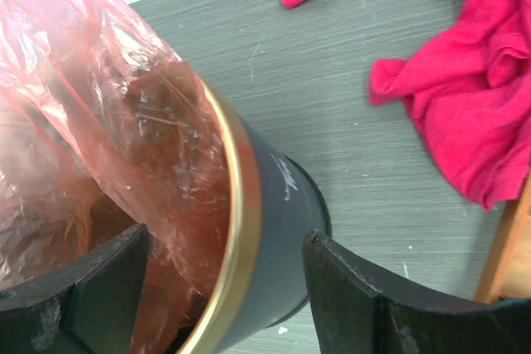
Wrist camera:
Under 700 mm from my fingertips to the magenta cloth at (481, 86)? yes
